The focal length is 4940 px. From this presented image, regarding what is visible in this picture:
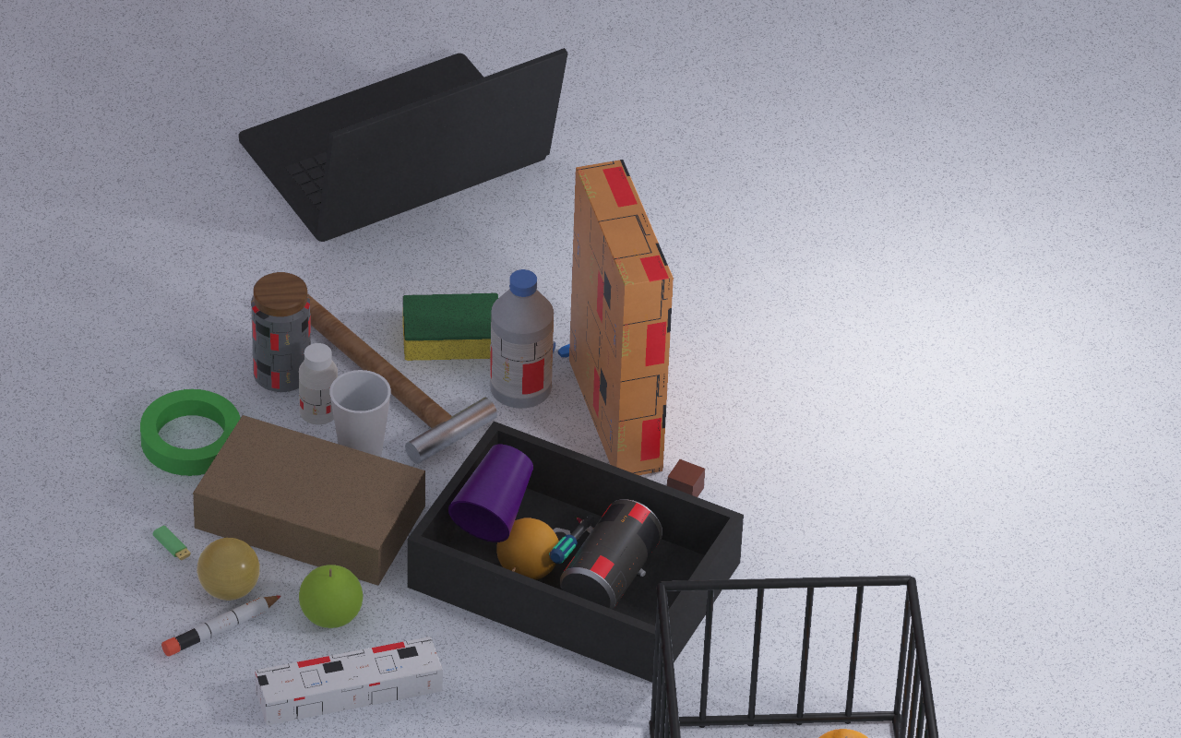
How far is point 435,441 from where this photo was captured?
541.1 cm

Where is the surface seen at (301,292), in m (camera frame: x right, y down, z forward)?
(-0.317, -0.083, 5.414)

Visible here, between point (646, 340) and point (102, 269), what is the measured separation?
2.345 ft

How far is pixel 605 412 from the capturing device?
540.1 centimetres

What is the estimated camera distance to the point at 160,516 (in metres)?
5.35

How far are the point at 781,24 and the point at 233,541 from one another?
44.18 inches

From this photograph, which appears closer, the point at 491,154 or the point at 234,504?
the point at 234,504

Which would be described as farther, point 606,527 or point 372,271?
point 372,271

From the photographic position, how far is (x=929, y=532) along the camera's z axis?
536.4 cm

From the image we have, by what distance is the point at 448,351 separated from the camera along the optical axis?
5.52 meters

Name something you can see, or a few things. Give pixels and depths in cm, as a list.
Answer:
- laptop (408, 140): 559.3 cm
- hammer (405, 390): 546.5 cm

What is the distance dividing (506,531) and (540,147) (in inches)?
26.41

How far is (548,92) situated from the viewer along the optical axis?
5668 millimetres

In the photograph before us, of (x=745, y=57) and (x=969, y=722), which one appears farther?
(x=745, y=57)

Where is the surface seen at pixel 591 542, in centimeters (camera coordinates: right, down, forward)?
(0.1, 18.5, 524.9)

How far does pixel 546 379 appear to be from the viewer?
17.956 ft

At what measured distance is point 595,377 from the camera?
17.782ft

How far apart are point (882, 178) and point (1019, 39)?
31.0 cm
